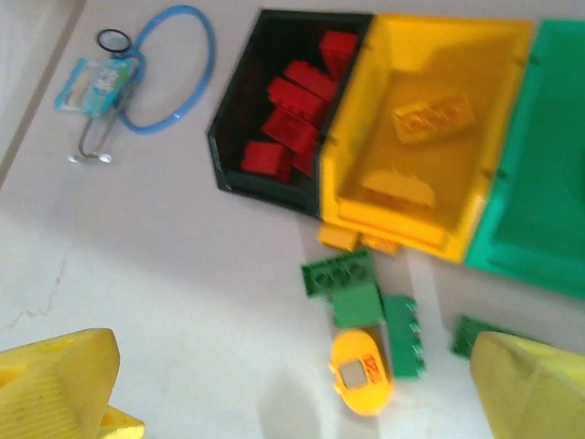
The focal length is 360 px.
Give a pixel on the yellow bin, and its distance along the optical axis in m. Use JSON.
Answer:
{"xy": [402, 233], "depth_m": 0.294}

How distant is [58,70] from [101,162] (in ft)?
0.723

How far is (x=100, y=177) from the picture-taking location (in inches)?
19.01

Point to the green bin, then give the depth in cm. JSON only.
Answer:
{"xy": [539, 137], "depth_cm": 30.7}

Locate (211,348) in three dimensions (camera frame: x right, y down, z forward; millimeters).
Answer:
(-81, 132, 364)

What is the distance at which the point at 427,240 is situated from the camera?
11.23 inches

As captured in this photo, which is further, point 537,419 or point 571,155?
point 571,155

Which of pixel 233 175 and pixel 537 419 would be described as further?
pixel 233 175

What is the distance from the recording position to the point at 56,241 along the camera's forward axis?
480mm

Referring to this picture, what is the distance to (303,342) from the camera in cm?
33.5

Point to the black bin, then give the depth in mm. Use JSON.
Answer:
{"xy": [233, 77], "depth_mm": 345}

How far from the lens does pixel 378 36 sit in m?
0.304

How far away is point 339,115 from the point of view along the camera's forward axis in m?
0.293

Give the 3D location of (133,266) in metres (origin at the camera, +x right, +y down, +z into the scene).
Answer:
(-0.186, 0.056, 0.425)

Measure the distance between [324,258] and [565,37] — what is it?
0.253m

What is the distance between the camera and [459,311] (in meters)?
0.298

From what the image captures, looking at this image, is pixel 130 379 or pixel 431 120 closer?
pixel 431 120

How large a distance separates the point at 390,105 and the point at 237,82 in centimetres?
15.4

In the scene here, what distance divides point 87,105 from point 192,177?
0.199m

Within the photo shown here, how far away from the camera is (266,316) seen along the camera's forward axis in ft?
1.160
